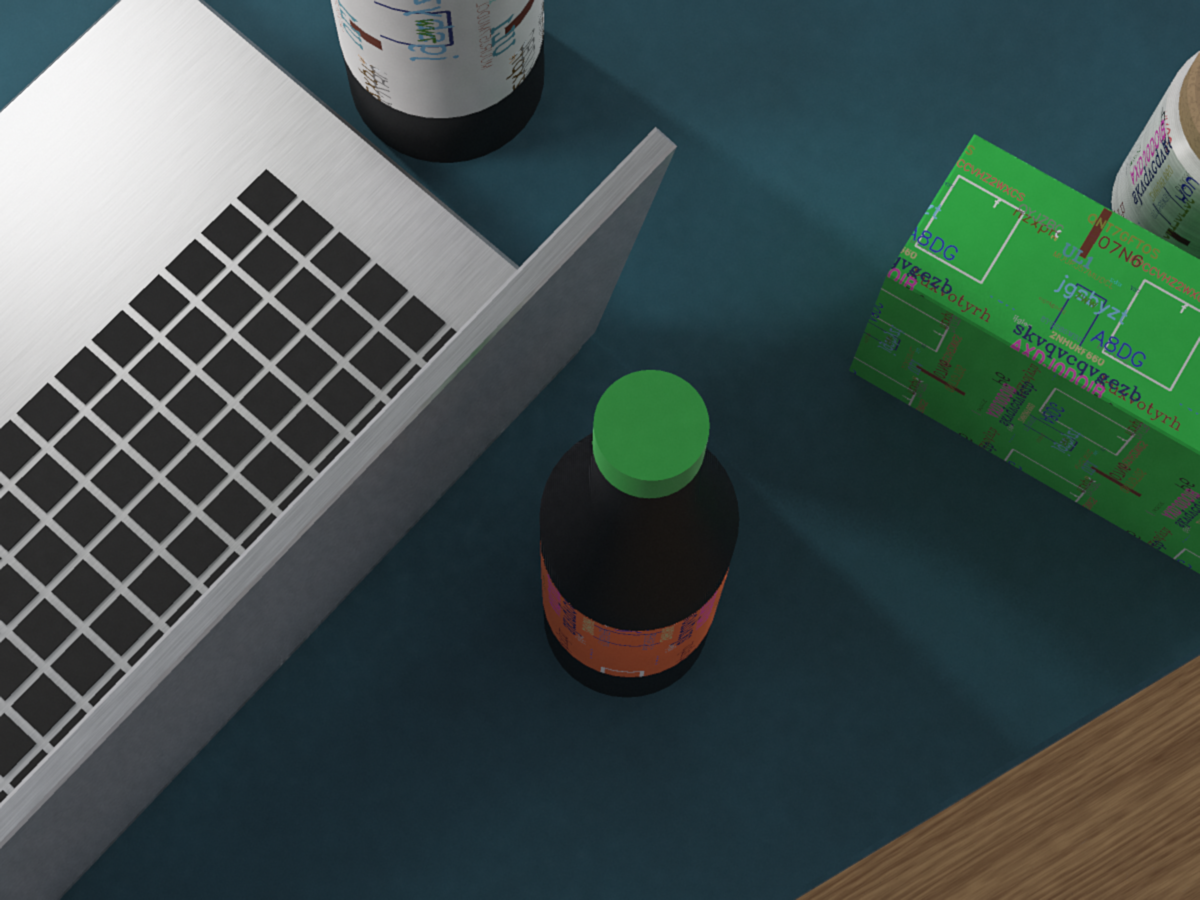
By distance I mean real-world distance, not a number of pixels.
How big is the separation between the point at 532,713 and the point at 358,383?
136 mm

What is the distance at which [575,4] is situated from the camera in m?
0.848

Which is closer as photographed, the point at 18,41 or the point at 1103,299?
the point at 1103,299

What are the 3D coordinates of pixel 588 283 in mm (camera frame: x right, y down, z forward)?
(-4, -52, 670)

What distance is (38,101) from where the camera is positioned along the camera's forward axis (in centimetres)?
81.9

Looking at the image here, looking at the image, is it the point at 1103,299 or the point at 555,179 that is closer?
the point at 1103,299

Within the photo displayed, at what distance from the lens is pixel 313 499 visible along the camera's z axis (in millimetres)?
568

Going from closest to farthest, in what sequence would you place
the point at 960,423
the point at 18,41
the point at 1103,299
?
the point at 1103,299, the point at 960,423, the point at 18,41

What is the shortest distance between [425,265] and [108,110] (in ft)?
0.449

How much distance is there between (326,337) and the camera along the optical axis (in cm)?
79.2

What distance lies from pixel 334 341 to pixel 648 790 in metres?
0.200

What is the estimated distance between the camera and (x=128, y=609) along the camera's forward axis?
0.762 m

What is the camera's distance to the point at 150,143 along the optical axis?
0.815m

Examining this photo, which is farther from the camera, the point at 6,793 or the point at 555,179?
the point at 555,179

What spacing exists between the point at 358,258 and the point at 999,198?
0.782ft

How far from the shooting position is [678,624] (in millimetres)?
663

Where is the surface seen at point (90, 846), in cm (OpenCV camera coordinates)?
(-16.6, 12.9, 70.1)

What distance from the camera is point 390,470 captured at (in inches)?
24.23

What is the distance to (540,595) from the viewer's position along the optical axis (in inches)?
30.68

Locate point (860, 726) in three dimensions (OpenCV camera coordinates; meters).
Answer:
(0.093, 0.099, 0.767)

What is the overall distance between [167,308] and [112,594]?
0.109 metres

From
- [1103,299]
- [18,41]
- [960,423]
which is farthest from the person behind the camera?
[18,41]

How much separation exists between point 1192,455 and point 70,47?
444 mm
